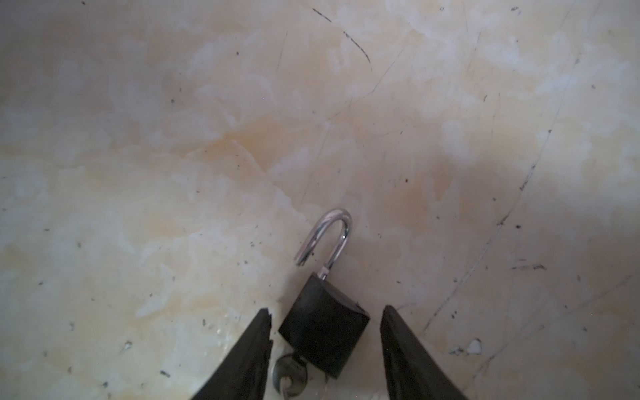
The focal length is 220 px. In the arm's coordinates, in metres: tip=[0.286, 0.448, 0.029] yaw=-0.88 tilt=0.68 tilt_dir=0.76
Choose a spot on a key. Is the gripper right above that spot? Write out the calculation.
Key: at (289, 372)
Spot straight below the gripper: (322, 321)
Error right in the picture ≈ -0.016 m
Error up in the picture ≈ -0.023 m
Picture right, in the arm's axes = (cos(yaw), sin(yaw)) = (cos(-0.88), sin(-0.88)) = (0.637, -0.771)
Picture up, in the arm's axes = (-sin(yaw), cos(yaw)) = (0.771, 0.637)
Move = error right × picture right + error up × picture up = -0.016 × (0.637, -0.771) + (-0.023) × (0.771, 0.637) = (-0.028, -0.002) m
Target = tip + move = (0.286, 0.448) + (-0.028, -0.002) = (0.258, 0.446) m
Length of the move = √((-0.028)² + (-0.002)²) = 0.028 m
Lined up (within 0.02 m)? 0.028 ≥ 0.02, so no
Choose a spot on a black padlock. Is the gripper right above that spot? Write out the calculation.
Black padlock: at (323, 334)
Spot straight below the gripper: (322, 321)
Error right in the picture ≈ 0.000 m
Error up in the picture ≈ -0.005 m
Picture right, in the arm's axes = (cos(yaw), sin(yaw)) = (cos(-0.88), sin(-0.88)) = (0.637, -0.771)
Picture up, in the arm's axes = (-sin(yaw), cos(yaw)) = (0.771, 0.637)
Move = error right × picture right + error up × picture up = 0.000 × (0.637, -0.771) + (-0.005) × (0.771, 0.637) = (-0.004, -0.003) m
Target = tip + move = (0.286, 0.448) + (-0.004, -0.003) = (0.282, 0.445) m
Length of the move = √((-0.004)² + (-0.003)²) = 0.005 m
Lined up (within 0.02 m)? 0.005 < 0.02, so yes
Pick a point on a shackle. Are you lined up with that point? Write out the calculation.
Shackle: at (329, 235)
Spot straight below the gripper: (322, 321)
Error right in the picture ≈ 0.003 m
Error up in the picture ≈ 0.035 m
Picture right, in the arm's axes = (cos(yaw), sin(yaw)) = (cos(-0.88), sin(-0.88)) = (0.637, -0.771)
Picture up, in the arm's axes = (-sin(yaw), cos(yaw)) = (0.771, 0.637)
Move = error right × picture right + error up × picture up = 0.003 × (0.637, -0.771) + 0.035 × (0.771, 0.637) = (0.029, 0.020) m
Target = tip + move = (0.286, 0.448) + (0.029, 0.020) = (0.315, 0.468) m
Length of the move = √(0.029² + 0.020²) = 0.035 m
Lined up (within 0.02 m)? 0.035 ≥ 0.02, so no
